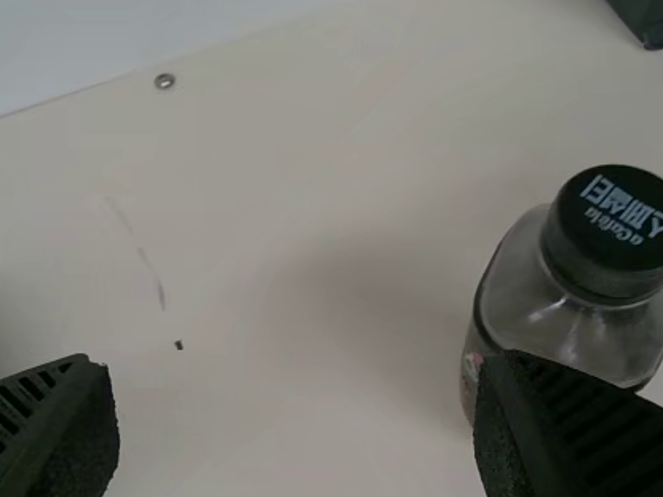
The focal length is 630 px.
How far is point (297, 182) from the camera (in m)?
0.399
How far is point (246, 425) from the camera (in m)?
0.333
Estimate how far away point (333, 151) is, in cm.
40.8
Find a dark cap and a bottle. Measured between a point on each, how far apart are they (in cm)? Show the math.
Dark cap: at (615, 240), depth ≈ 17.5 cm
Bottle: at (580, 285), depth ≈ 18.4 cm
Gap across the image ≈ 1.4 cm
Depth gap = 18.4 − 17.5 = 0.9 cm
Total distance = √(gap across the image² + depth gap²) = √(1.4² + 0.9²) = 1.7 cm
